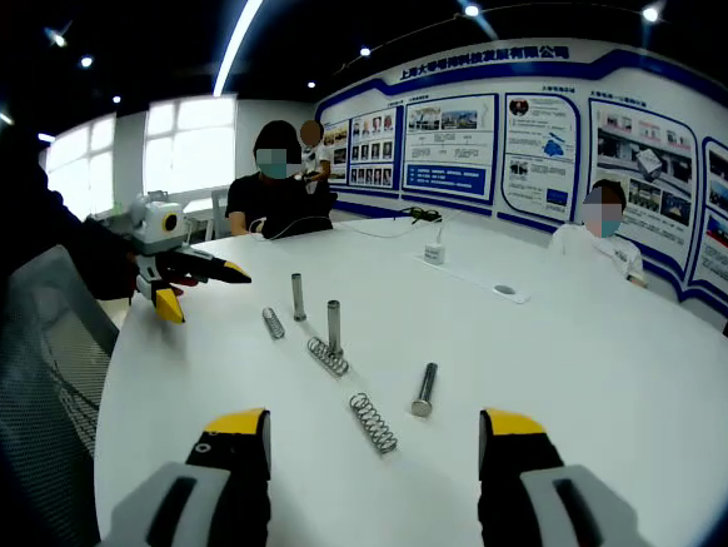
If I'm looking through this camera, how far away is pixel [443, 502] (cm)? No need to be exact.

11 centimetres

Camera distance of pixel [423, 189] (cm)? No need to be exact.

267 centimetres

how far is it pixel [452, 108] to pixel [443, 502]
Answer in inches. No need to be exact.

109 inches

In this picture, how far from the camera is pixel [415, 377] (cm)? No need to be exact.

22 centimetres

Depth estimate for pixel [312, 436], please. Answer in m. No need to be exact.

0.16 metres

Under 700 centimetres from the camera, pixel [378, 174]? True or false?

True

